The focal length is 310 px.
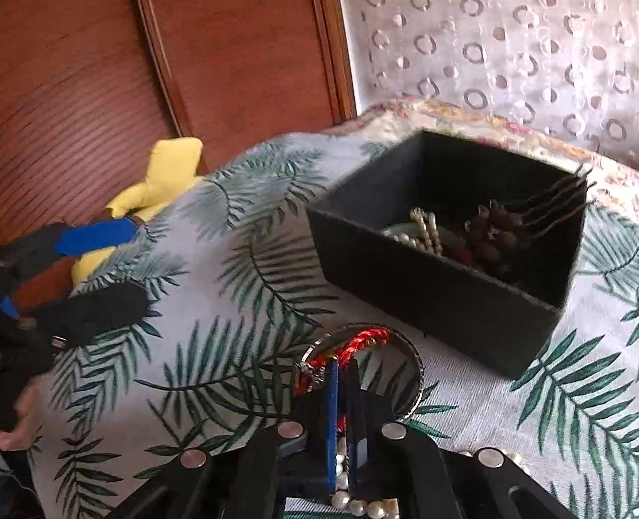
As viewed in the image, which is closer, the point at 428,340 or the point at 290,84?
the point at 428,340

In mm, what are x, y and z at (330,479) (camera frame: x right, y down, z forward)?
(2, 53, 62)

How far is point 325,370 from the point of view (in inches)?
4.20

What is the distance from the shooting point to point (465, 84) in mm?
1580

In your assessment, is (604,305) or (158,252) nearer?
(604,305)

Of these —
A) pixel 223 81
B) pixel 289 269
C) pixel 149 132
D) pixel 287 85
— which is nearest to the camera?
pixel 289 269

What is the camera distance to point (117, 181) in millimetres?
700

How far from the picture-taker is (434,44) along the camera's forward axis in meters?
1.519

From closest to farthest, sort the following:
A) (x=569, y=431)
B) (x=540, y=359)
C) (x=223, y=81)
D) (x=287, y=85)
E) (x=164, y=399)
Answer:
1. (x=569, y=431)
2. (x=540, y=359)
3. (x=164, y=399)
4. (x=223, y=81)
5. (x=287, y=85)

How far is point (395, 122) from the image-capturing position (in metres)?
1.082

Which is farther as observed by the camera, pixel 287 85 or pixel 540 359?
pixel 287 85

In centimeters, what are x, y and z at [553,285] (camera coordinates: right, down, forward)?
(11.9, 1.0, 12.5)

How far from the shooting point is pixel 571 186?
14.0 cm

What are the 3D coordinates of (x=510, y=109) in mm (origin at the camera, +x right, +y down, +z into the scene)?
(1143, -971, 1490)

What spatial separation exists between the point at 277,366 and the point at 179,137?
0.866 m

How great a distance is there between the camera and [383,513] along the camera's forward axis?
0.085 meters

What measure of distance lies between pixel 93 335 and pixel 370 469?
100mm

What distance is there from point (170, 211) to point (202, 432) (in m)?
0.265

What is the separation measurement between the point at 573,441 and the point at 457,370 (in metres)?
0.072

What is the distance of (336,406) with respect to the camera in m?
0.087

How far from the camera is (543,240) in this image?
14.5 cm

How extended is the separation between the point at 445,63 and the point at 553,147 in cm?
106.5

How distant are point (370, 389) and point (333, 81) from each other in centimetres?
134.6
